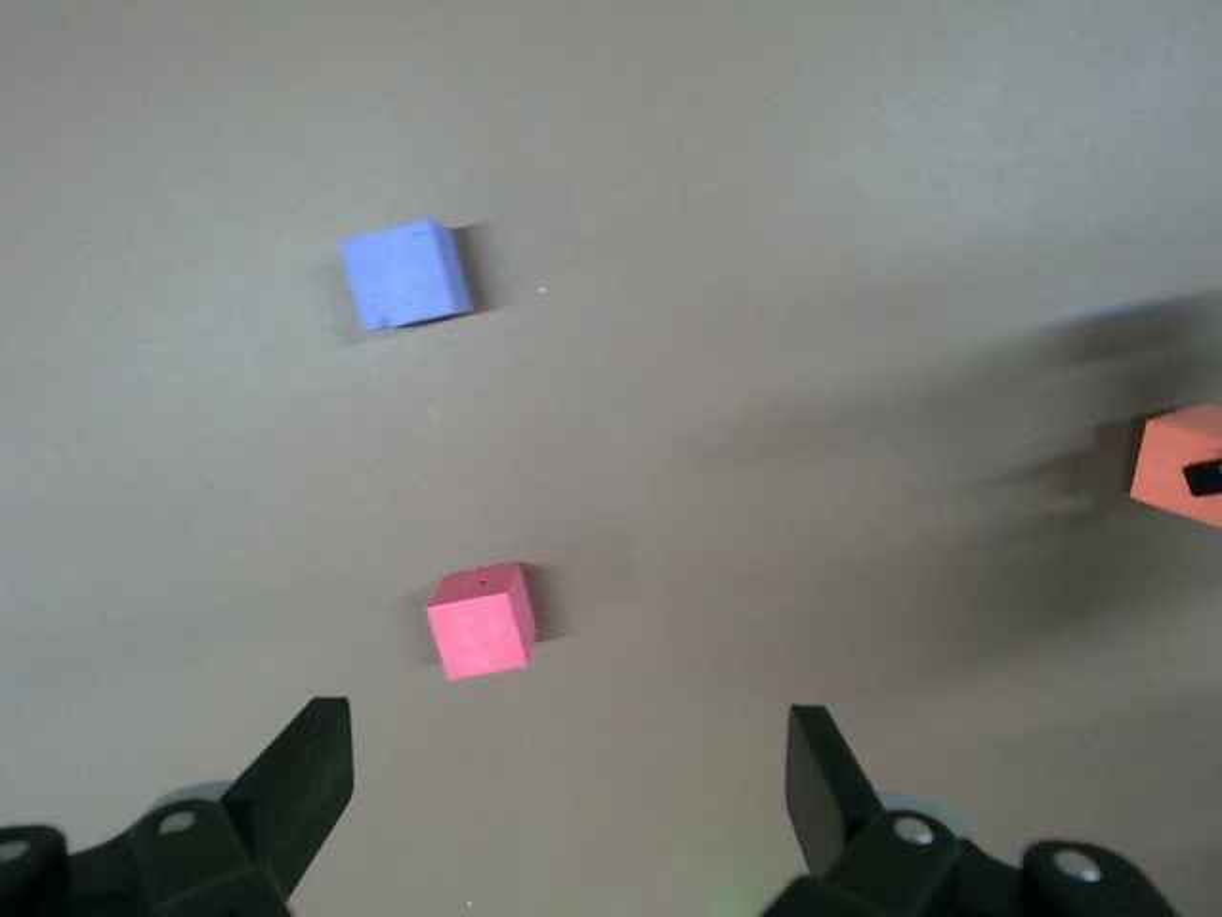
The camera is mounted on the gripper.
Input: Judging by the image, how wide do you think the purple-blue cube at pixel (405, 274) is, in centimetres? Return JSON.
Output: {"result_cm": 7.3}
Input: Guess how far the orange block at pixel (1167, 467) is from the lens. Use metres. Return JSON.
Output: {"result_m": 0.506}
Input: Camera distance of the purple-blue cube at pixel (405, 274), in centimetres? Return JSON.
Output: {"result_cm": 46.9}
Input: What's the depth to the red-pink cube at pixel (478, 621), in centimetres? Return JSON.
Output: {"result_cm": 52.5}
